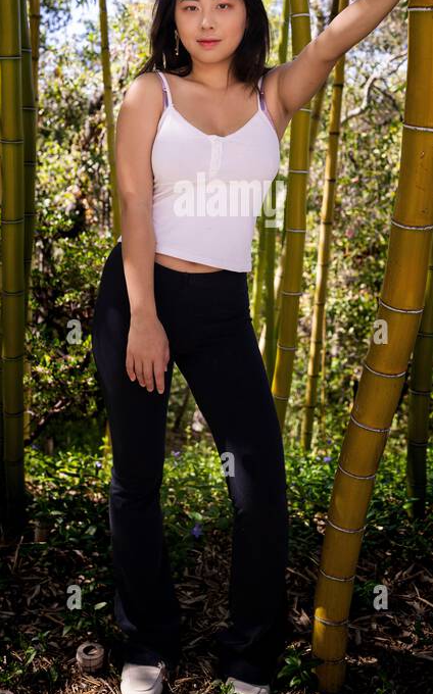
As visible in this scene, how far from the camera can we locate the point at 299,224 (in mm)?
1882

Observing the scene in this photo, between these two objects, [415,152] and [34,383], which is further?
[34,383]

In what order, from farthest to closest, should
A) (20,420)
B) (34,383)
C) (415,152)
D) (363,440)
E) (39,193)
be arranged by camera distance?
(39,193)
(34,383)
(20,420)
(363,440)
(415,152)

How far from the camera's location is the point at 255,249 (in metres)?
4.69

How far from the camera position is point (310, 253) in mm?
5764

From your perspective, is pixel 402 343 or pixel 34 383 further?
pixel 34 383

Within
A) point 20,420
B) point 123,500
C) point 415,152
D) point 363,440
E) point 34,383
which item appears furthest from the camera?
point 34,383

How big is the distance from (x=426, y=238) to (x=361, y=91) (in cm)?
532

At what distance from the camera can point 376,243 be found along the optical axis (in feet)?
18.5

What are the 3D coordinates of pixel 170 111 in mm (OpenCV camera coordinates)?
(-88, -447, 1353)

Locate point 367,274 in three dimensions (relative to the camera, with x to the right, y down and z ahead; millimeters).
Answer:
(1163, -575, 5643)

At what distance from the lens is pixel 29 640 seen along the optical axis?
70.8 inches

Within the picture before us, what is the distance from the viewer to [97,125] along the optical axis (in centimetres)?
584

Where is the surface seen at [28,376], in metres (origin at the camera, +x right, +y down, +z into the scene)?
(-1.00, 0.14, 4.01)

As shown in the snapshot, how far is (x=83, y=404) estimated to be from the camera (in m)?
5.10

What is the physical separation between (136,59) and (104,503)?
439cm

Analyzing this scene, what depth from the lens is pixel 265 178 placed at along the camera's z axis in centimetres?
142

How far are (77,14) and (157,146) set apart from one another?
577 centimetres

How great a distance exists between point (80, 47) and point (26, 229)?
190 inches

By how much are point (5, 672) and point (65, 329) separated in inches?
162

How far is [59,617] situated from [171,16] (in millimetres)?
1407

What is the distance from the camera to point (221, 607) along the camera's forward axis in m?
1.92

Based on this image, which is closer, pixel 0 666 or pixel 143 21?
pixel 0 666
